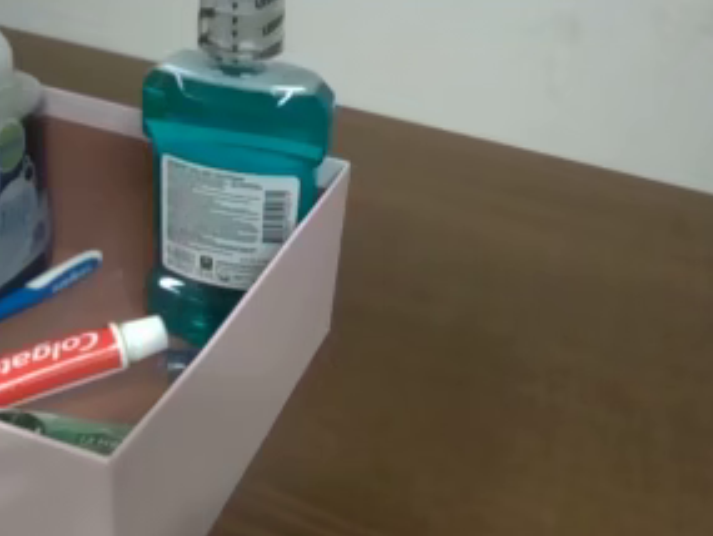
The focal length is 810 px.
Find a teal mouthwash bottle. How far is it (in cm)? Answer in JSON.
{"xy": [233, 106], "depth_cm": 31.5}
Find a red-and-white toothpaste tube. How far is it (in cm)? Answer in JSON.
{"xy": [83, 356], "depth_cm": 34.3}
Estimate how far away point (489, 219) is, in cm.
51.8
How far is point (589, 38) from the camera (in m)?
0.568
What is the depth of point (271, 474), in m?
0.317
